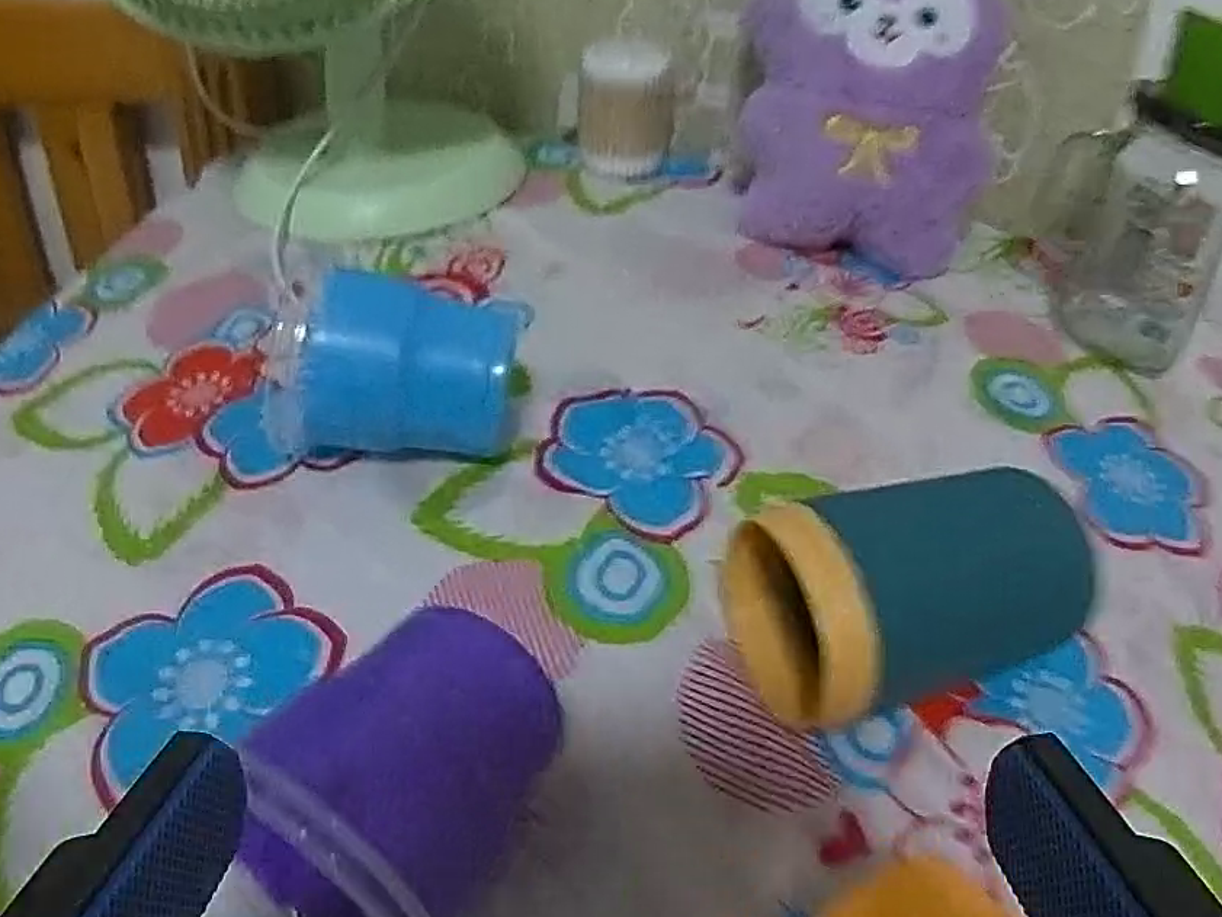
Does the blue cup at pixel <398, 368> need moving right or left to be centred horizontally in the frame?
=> Right
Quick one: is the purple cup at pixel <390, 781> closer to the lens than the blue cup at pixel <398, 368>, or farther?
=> Closer
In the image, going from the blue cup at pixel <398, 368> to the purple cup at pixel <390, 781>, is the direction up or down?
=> Down
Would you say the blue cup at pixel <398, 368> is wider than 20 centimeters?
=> No
